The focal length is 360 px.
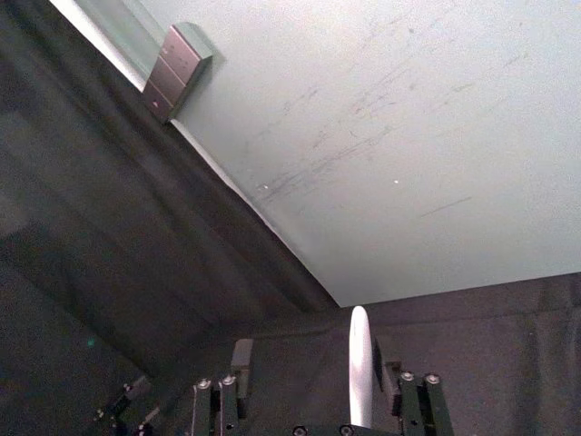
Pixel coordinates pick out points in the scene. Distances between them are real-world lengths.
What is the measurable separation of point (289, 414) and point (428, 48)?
0.553 meters

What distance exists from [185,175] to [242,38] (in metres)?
0.394

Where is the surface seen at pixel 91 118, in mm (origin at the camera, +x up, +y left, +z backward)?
(250, 496, -885)

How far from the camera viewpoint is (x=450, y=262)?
767mm

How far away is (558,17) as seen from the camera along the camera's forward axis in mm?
446

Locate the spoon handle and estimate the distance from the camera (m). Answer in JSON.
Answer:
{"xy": [360, 363], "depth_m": 0.147}

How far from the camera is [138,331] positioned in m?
0.905

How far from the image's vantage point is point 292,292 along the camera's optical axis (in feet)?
3.371

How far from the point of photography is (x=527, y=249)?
0.658 metres

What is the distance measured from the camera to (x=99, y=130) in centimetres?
89.2

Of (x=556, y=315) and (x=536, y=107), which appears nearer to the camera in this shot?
(x=556, y=315)

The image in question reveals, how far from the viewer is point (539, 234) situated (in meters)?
0.629

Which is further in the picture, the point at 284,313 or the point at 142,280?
the point at 284,313

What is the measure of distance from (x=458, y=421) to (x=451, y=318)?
0.351ft

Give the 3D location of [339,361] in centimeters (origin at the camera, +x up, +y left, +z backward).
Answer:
(-17.9, -6.1, -44.7)

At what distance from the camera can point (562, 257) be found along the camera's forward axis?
0.634 metres

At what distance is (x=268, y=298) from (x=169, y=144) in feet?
1.651

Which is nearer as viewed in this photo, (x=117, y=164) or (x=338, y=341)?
(x=338, y=341)
